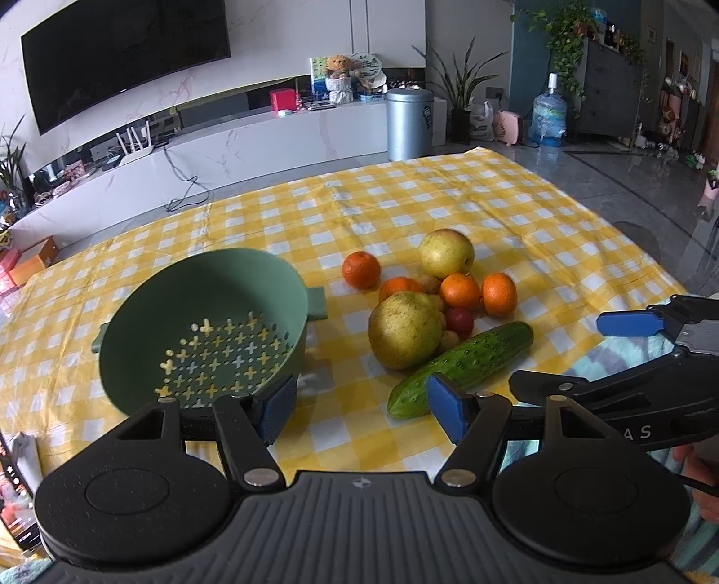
Q: To pick up the small orange at x=360, y=266, how wide is it across (cm)? Roughly is fine.
A: 4
Q: dist the yellow check cloth at x=573, y=268 to the small orange at x=360, y=266 (cm)? Roughly is fine.
A: 30
